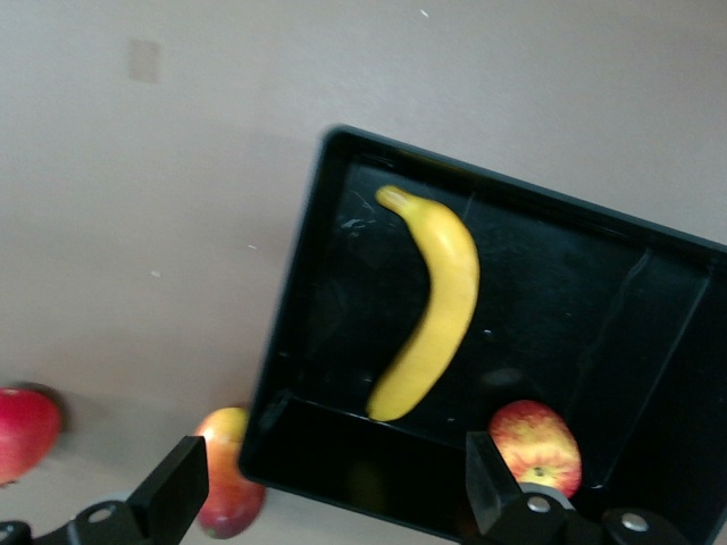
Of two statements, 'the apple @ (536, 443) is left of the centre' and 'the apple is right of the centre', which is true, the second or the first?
The second
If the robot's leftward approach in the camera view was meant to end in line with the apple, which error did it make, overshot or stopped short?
Overshot
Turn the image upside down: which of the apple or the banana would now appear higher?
The apple
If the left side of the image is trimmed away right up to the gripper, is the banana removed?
No
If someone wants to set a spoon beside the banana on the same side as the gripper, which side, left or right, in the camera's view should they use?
Left
